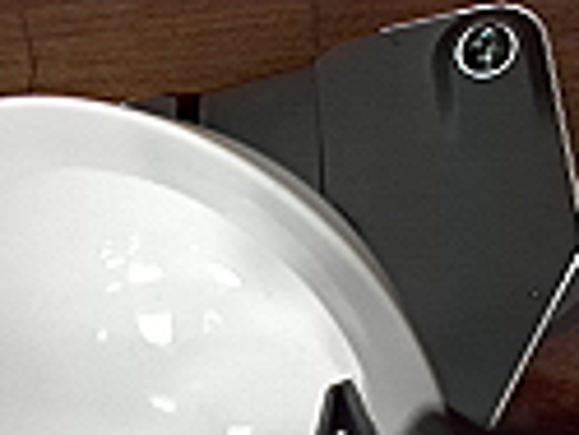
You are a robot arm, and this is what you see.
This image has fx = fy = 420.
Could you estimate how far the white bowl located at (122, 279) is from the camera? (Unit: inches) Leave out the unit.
6.0
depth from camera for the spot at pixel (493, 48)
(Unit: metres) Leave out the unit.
0.375
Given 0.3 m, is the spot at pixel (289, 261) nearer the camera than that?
Yes
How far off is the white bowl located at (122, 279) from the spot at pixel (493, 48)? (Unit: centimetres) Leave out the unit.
37.7
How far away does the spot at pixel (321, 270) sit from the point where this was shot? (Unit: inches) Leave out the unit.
5.0
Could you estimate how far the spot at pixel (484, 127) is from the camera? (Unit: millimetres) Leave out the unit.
376
